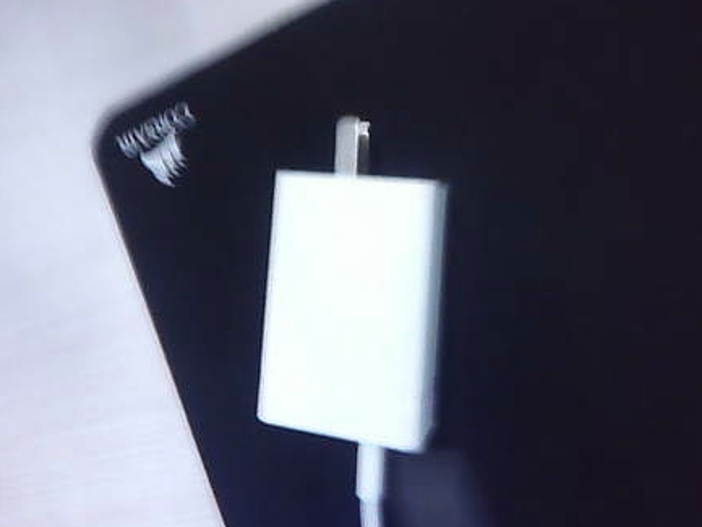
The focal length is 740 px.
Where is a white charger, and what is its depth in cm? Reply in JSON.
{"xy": [354, 287], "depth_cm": 19.8}
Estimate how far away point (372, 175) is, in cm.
23.2
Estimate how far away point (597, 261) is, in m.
0.206
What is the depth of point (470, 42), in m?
0.225
